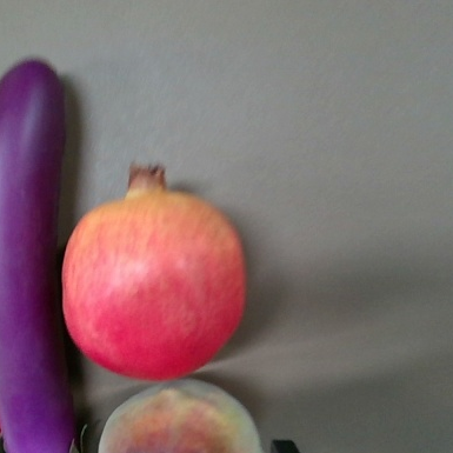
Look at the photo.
If you widened the canvas to add room next to the pomegranate on the side away from the eggplant, which edge would you extend, right or left?
right
If this photo were mirrored horizontally, on which side of the gripper would the eggplant appear, left or right?
right
If pixel rows were numbered from the bottom of the photo upward, which of the pomegranate or the eggplant would sit on a higher-numbered row?
the eggplant
Sliding the camera sideways to centre the pomegranate, which way should it move, left or right?
left
